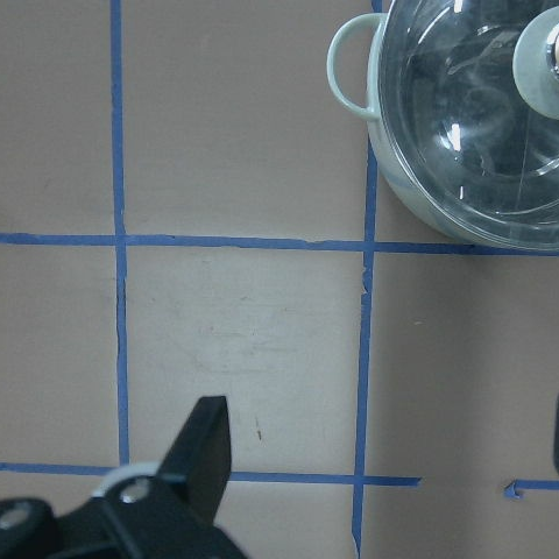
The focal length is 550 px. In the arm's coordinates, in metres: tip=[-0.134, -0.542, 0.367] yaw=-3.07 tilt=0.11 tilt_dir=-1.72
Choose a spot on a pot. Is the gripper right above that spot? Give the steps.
Pot: pixel (537, 125)
Where the gripper would land: (364, 279)
Gap right in the image ≈ 0.141 m
Gap up in the image ≈ 0.130 m
Image right, in the arm's axes = (cos(yaw), sin(yaw)) = (cos(-3.07), sin(-3.07)) = (-0.997, -0.072)
Image up, in the arm's axes = (-sin(yaw), cos(yaw)) = (0.072, -0.997)
Move = gap right × image right + gap up × image up = 0.141 × (-0.997, -0.072) + 0.130 × (0.072, -0.997) = (-0.131, -0.140) m
New position = tip + move = (-0.134, -0.542) + (-0.131, -0.140) = (-0.265, -0.682) m
Distance to move = √((-0.131)² + (-0.140)²) = 0.192 m
Lined up (within 0.02 m)? 0.192 ≥ 0.02, so no
